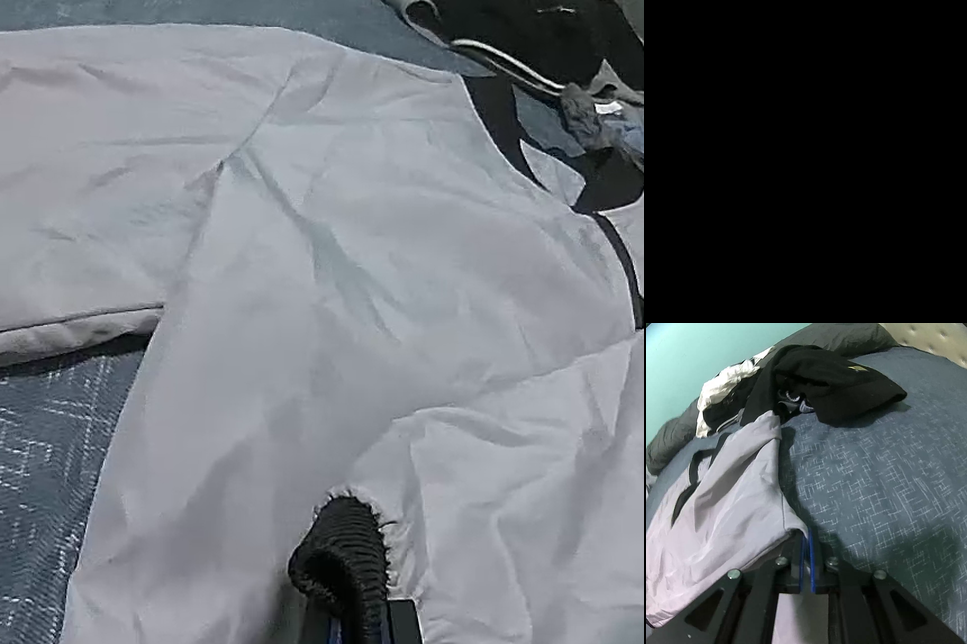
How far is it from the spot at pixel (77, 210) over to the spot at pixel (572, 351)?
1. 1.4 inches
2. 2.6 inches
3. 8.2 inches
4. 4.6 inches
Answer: 3. 8.2 inches
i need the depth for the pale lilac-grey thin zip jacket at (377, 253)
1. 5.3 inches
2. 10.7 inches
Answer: 2. 10.7 inches
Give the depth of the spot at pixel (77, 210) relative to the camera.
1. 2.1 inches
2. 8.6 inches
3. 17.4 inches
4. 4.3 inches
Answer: 2. 8.6 inches
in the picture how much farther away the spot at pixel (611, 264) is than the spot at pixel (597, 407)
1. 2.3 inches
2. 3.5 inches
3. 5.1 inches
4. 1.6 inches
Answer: 2. 3.5 inches
